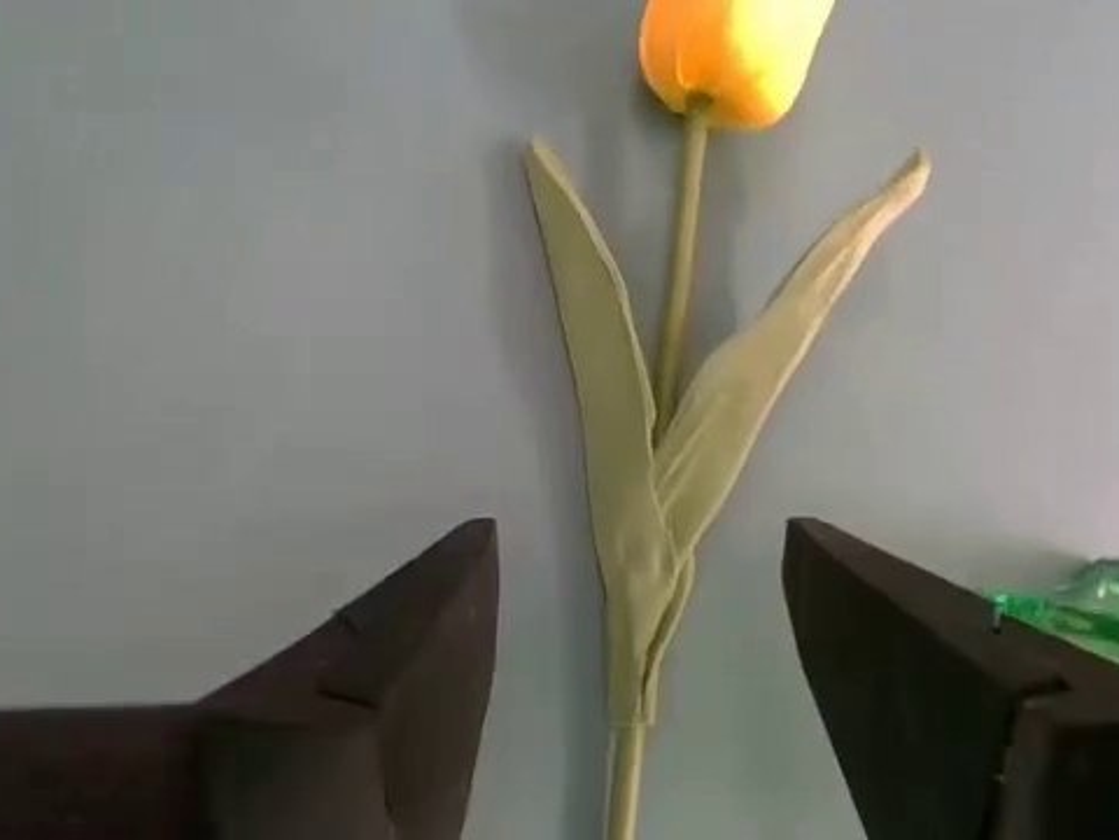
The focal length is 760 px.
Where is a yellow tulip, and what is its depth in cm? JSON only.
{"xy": [723, 47], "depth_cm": 14.0}
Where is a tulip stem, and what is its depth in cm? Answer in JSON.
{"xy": [698, 108], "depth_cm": 15.2}
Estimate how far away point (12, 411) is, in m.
0.124
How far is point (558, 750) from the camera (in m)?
0.131
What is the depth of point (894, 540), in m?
0.151
